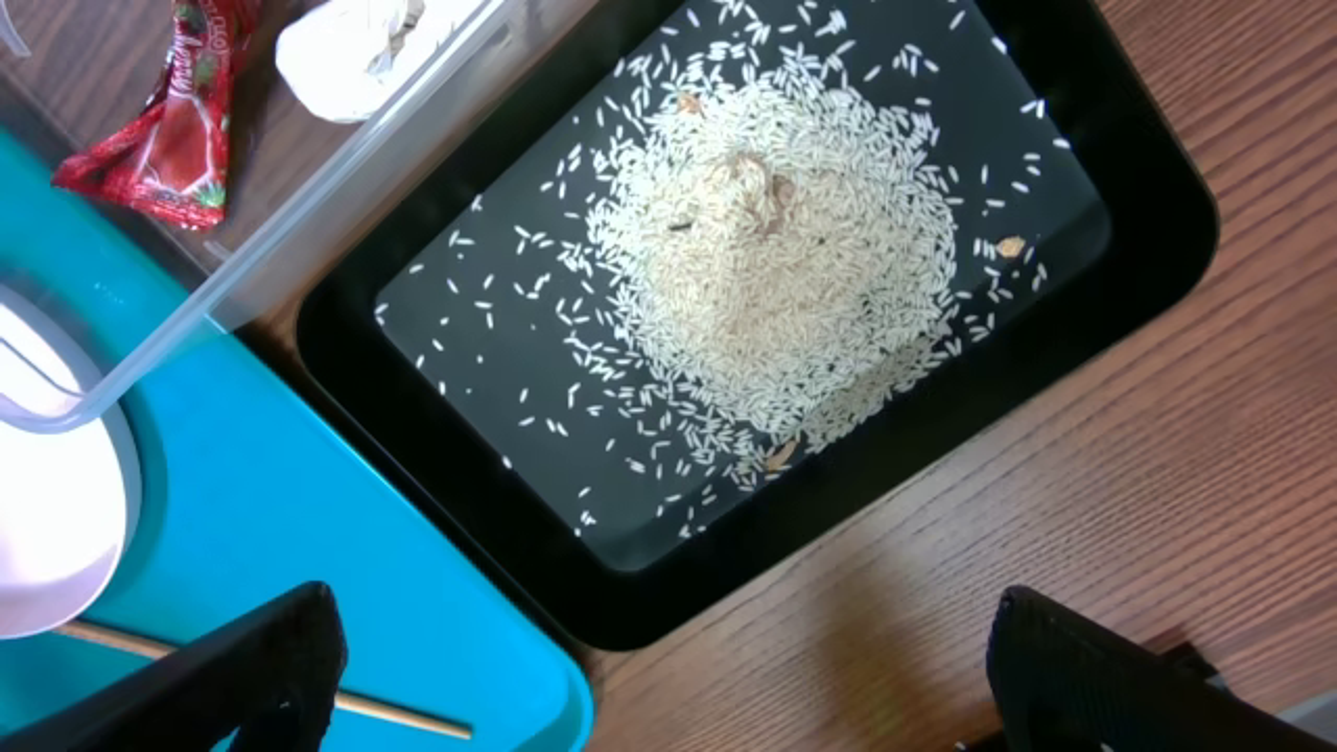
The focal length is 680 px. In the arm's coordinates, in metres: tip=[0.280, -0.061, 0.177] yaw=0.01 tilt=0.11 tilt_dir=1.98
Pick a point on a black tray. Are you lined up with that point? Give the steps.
Black tray: at (623, 583)
Going straight down, the gripper lands at: (685, 313)
Error right in the image ≈ -0.026 m
Error up in the image ≈ -0.126 m
Image right, in the arm's axes = (cos(yaw), sin(yaw)) = (cos(0.01), sin(0.01)) = (1.000, 0.010)
Image up, in the arm's axes = (-sin(yaw), cos(yaw)) = (-0.010, 1.000)
Move = error right × image right + error up × image up = -0.026 × (1.000, 0.010) + (-0.126) × (-0.010, 1.000) = (-0.025, -0.126) m
New position = tip + move = (0.280, -0.061) + (-0.025, -0.126) = (0.255, -0.187) m
Distance to move = √((-0.025)² + (-0.126)²) = 0.128 m
Lined up (within 0.02 m)? 0.128 ≥ 0.02, so no
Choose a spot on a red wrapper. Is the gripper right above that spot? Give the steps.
Red wrapper: at (155, 168)
Going straight down, the gripper lands at: (685, 313)
Error right in the image ≈ -0.199 m
Error up in the image ≈ 0.054 m
Image right, in the arm's axes = (cos(yaw), sin(yaw)) = (cos(0.01), sin(0.01)) = (1.000, 0.010)
Image up, in the arm's axes = (-sin(yaw), cos(yaw)) = (-0.010, 1.000)
Move = error right × image right + error up × image up = -0.199 × (1.000, 0.010) + 0.054 × (-0.010, 1.000) = (-0.200, 0.052) m
New position = tip + move = (0.280, -0.061) + (-0.200, 0.052) = (0.080, -0.009) m
Distance to move = √((-0.200)² + 0.052²) = 0.207 m
Lined up (within 0.02 m)? 0.207 ≥ 0.02, so no
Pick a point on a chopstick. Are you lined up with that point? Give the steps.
Chopstick: at (80, 629)
Going straight down, the gripper lands at: (685, 313)
Error right in the image ≈ -0.300 m
Error up in the image ≈ -0.168 m
Image right, in the arm's axes = (cos(yaw), sin(yaw)) = (cos(0.01), sin(0.01)) = (1.000, 0.010)
Image up, in the arm's axes = (-sin(yaw), cos(yaw)) = (-0.010, 1.000)
Move = error right × image right + error up × image up = -0.300 × (1.000, 0.010) + (-0.168) × (-0.010, 1.000) = (-0.298, -0.171) m
New position = tip + move = (0.280, -0.061) + (-0.298, -0.171) = (-0.018, -0.232) m
Distance to move = √((-0.298)² + (-0.171)²) = 0.344 m
Lined up (within 0.02 m)? 0.344 ≥ 0.02, so no
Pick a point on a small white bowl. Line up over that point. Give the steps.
Small white bowl: at (67, 471)
Going straight down, the gripper lands at: (685, 313)
Error right in the image ≈ -0.281 m
Error up in the image ≈ -0.079 m
Image right, in the arm's axes = (cos(yaw), sin(yaw)) = (cos(0.01), sin(0.01)) = (1.000, 0.010)
Image up, in the arm's axes = (-sin(yaw), cos(yaw)) = (-0.010, 1.000)
Move = error right × image right + error up × image up = -0.281 × (1.000, 0.010) + (-0.079) × (-0.010, 1.000) = (-0.280, -0.082) m
New position = tip + move = (0.280, -0.061) + (-0.280, -0.082) = (0.000, -0.143) m
Distance to move = √((-0.280)² + (-0.082)²) = 0.292 m
Already lined up (within 0.02 m)? 0.292 ≥ 0.02, so no
